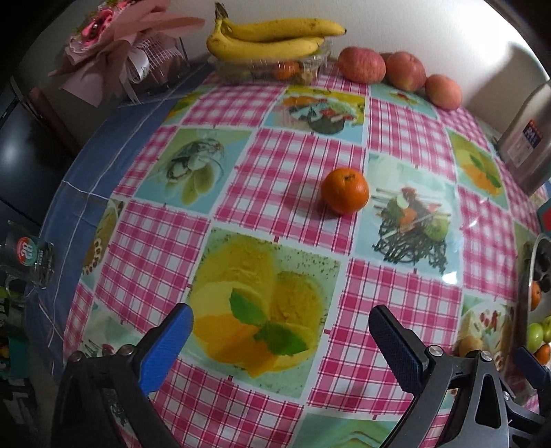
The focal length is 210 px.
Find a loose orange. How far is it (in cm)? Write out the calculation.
Pixel: (345, 190)
Edges: (332, 170), (356, 212)
Size in the image = sqrt((356 - 332)^2 + (212 - 170)^2) = 48 px
Physical size ≈ 3.8 cm
Distance = focal length * physical size / size in the image = 210 * 3.8 / 48 = 16.6 cm
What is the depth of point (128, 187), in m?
0.215
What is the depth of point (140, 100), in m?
0.311
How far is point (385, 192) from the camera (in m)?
0.182
